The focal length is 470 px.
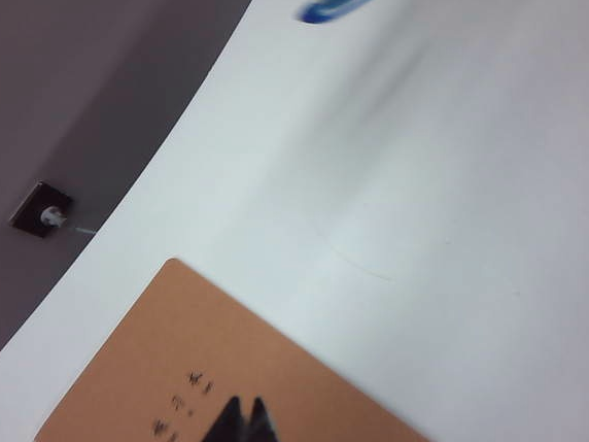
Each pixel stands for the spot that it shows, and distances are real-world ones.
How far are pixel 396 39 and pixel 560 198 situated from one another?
0.191 m

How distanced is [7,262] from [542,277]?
0.817 meters

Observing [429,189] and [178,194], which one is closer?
[429,189]

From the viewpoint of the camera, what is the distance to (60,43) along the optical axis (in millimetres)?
682

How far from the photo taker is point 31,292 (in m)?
0.890

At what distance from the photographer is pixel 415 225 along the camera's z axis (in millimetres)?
366

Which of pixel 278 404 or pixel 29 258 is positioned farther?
pixel 29 258

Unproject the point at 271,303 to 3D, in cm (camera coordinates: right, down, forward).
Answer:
(-1.8, 6.5, 36.7)

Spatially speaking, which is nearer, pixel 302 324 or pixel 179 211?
pixel 302 324

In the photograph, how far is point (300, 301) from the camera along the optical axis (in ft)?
1.194

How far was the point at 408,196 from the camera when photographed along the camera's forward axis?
0.374 m

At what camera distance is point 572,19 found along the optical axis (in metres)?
0.394

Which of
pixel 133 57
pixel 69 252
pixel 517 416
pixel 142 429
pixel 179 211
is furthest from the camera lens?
pixel 69 252

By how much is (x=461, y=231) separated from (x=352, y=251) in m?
0.084

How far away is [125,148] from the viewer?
0.906 m

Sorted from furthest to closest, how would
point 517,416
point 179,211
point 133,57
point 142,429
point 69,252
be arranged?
point 69,252 > point 133,57 > point 179,211 > point 142,429 > point 517,416

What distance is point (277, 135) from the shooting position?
16.19 inches

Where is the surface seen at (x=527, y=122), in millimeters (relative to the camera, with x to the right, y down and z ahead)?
(184, -78, 374)

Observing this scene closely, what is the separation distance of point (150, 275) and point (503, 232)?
282 mm

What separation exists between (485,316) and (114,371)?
0.941 feet

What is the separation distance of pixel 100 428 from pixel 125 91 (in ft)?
2.067

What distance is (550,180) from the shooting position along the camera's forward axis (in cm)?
35.7

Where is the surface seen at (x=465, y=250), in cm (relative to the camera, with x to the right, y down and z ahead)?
(12.9, 2.2, 35.3)
